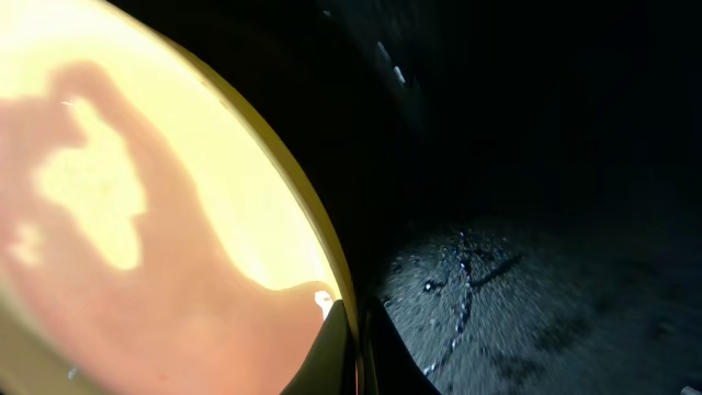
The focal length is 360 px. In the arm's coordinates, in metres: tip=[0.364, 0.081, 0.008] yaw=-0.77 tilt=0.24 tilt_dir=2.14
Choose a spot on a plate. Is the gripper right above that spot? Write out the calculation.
Plate: pixel (144, 219)
Spot straight below the gripper: (361, 286)
Gap right in the image ≈ -0.078 m
Gap up in the image ≈ 0.014 m
Image right, in the arm's axes = (cos(yaw), sin(yaw)) = (cos(-0.77), sin(-0.77)) = (0.718, -0.696)
Image up, in the arm's axes = (-sin(yaw), cos(yaw)) = (0.696, 0.718)
Move = gap right × image right + gap up × image up = -0.078 × (0.718, -0.696) + 0.014 × (0.696, 0.718) = (-0.046, 0.064) m
Goal = tip + move = (0.364, 0.081) + (-0.046, 0.064) = (0.318, 0.145) m
Distance to move = √((-0.046)² + 0.064²) = 0.079 m
Lined up (within 0.02 m)? 0.079 ≥ 0.02, so no
